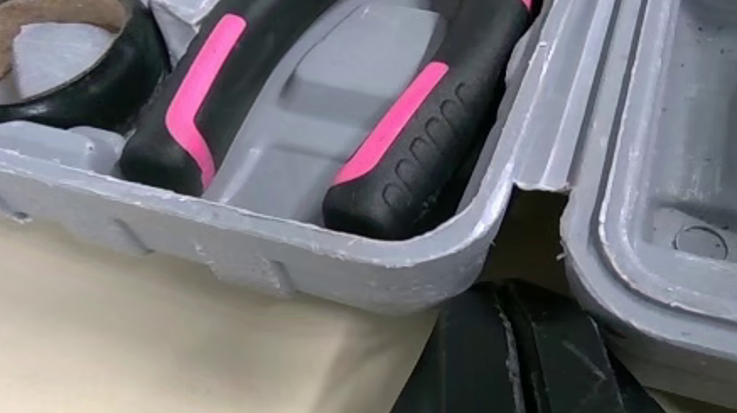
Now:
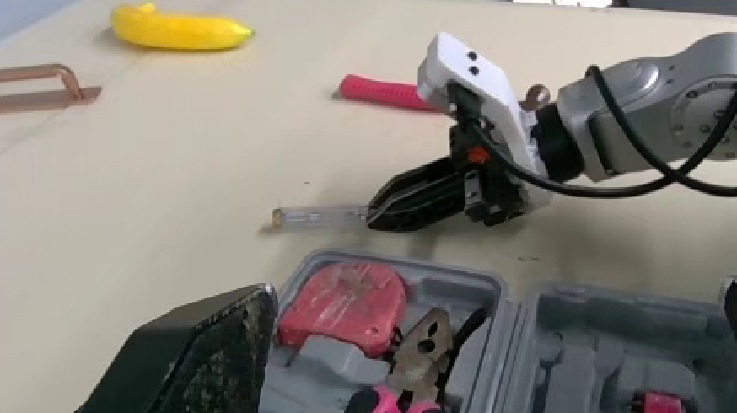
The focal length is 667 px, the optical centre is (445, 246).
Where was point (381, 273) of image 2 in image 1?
out of view
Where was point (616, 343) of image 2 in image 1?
out of view
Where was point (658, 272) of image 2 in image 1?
out of view
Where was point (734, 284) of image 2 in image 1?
on the gripper
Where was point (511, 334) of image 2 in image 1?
out of view
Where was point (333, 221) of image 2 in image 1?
out of view
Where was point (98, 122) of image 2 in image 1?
out of view
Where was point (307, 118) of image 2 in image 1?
out of view
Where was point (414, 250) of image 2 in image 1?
out of view
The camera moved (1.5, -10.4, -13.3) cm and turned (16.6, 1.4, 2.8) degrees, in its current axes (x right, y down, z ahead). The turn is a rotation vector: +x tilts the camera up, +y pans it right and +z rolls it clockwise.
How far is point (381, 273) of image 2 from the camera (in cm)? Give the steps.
Match in image 1: out of view, so can't triangulate
Depth: about 35.1 cm
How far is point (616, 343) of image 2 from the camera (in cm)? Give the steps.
Match in image 1: out of view, so can't triangulate
Depth: about 32.2 cm
